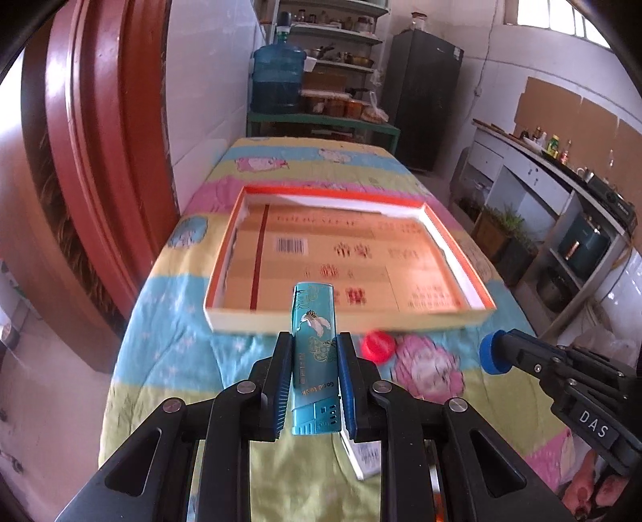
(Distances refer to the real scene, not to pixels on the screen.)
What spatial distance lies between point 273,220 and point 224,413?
29.6 centimetres

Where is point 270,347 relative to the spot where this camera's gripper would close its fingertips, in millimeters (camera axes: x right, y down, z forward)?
(-39, 27, 74)

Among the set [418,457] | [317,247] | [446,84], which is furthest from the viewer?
[446,84]

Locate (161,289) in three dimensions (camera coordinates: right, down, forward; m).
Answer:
(-0.167, 0.016, 0.230)

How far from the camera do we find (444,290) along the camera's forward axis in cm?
28.0

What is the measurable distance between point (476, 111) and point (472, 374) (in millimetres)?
2544

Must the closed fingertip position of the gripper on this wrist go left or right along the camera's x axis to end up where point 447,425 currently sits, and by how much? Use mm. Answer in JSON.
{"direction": "right", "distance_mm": 42}

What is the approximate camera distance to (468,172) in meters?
1.403

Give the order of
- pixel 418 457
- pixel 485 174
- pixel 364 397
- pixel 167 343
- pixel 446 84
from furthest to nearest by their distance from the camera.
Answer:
pixel 446 84, pixel 485 174, pixel 167 343, pixel 364 397, pixel 418 457

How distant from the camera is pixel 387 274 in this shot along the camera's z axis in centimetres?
28.4

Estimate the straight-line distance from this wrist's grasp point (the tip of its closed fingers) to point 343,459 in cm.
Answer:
10.3

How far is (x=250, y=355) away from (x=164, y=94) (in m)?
0.327

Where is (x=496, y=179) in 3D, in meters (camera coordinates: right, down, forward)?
(1.088, -0.578, 1.124)

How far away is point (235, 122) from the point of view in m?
0.742

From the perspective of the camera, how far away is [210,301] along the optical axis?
0.198 meters

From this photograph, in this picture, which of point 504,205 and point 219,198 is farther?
point 504,205

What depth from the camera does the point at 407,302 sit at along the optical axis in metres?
0.261

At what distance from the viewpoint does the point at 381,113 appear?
1125 mm

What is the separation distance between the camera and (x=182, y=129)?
293mm

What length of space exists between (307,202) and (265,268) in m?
0.154

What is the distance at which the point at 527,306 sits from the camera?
0.967 meters

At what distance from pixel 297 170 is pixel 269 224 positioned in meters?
0.230

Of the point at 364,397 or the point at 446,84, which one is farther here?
the point at 446,84

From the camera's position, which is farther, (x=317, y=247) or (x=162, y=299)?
(x=317, y=247)

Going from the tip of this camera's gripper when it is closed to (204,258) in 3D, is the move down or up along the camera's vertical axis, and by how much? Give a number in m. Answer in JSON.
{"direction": "up", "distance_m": 0.054}

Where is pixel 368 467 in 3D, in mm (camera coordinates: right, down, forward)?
(36, 135, 133)

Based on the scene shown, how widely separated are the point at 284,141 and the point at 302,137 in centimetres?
135.7
